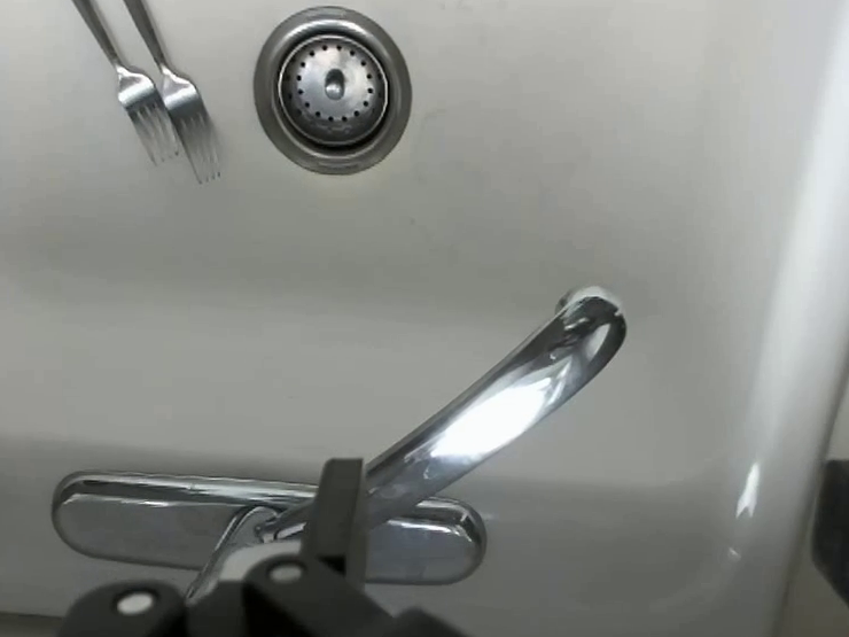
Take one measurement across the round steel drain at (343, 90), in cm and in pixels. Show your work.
Real size ≈ 11.3 cm
Opposite edges: (255, 90), (410, 90)
Size in pixels = 410 − 255 = 155 px
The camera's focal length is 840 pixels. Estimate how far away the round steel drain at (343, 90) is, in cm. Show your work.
Depth = focal length × real size / size in pixels = 840 × 11.3 / 155 = 61.2 cm
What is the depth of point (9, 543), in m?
0.519
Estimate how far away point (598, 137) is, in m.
0.611
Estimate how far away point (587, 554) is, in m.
0.503
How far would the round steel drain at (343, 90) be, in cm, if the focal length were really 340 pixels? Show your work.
Depth = focal length × real size / size in pixels = 340 × 11.3 / 155 = 24.8 cm
